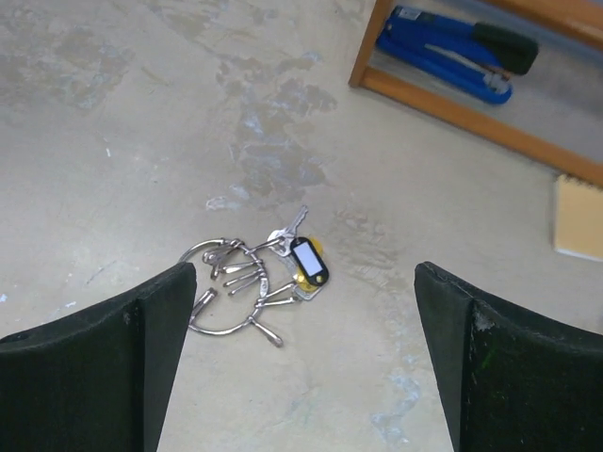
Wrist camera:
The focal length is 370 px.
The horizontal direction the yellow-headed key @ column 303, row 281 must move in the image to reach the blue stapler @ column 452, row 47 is right.
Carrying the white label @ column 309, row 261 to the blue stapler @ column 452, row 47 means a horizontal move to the right in the frame.
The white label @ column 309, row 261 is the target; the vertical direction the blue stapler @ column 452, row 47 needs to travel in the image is down.
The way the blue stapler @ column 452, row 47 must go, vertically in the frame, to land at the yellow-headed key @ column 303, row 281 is down.
